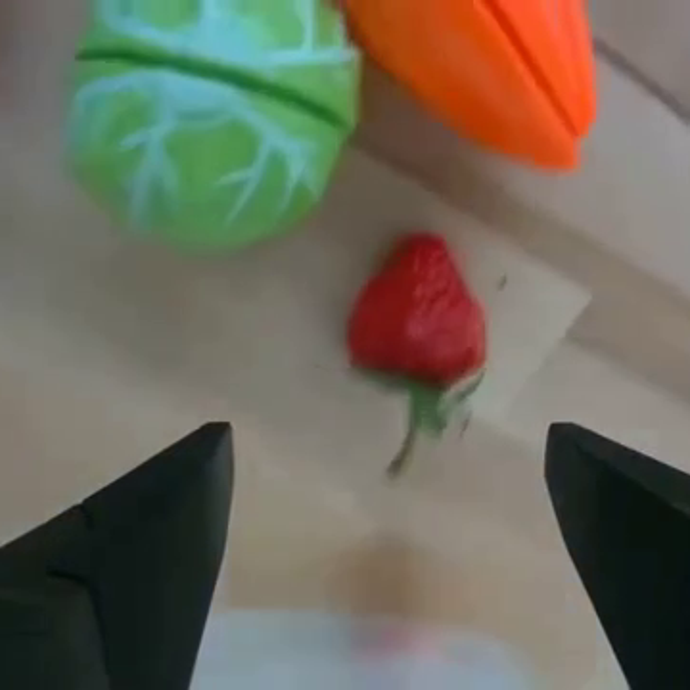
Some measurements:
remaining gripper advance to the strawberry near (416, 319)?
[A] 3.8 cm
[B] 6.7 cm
[A]
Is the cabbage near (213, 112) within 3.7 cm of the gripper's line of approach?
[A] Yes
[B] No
[B]
